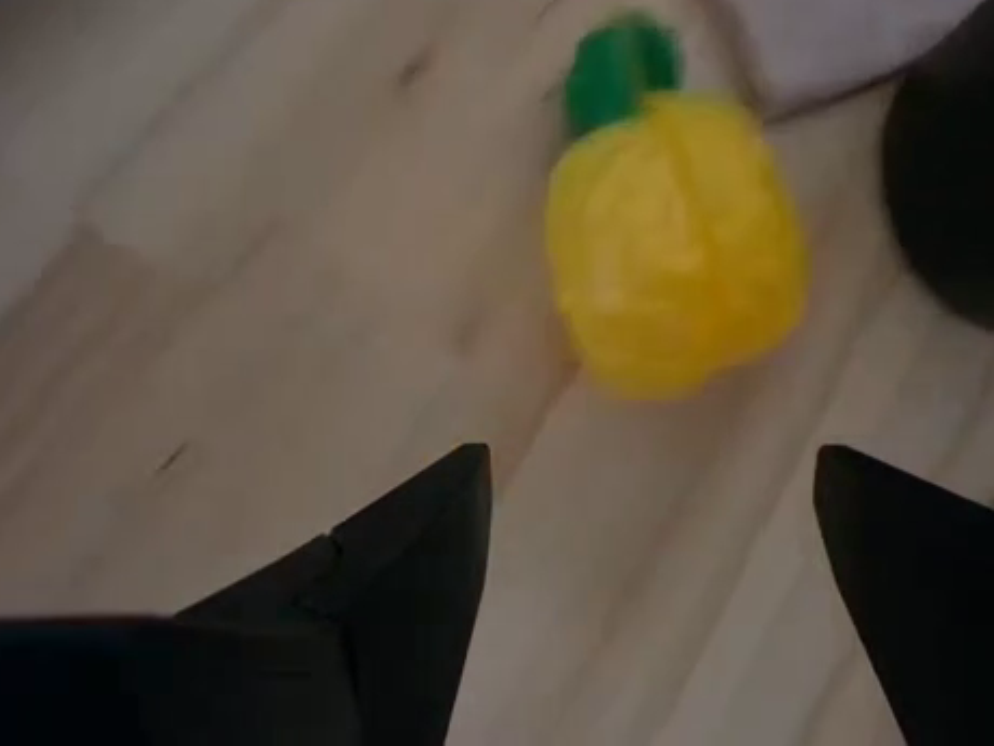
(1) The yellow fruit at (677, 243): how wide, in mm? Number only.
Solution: 43
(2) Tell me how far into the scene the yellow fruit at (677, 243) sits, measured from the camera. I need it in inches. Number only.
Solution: 4.6
